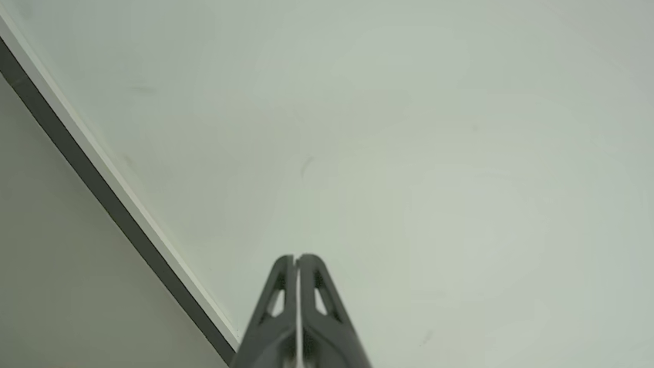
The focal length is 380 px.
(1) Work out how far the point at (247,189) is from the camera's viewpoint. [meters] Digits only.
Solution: 0.616
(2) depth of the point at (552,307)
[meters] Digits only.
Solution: 0.681
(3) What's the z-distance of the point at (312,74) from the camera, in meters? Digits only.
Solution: 0.541
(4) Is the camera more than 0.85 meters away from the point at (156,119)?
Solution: no
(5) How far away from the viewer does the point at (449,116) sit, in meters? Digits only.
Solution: 0.556
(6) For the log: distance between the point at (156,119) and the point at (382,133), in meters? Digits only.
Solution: 0.345
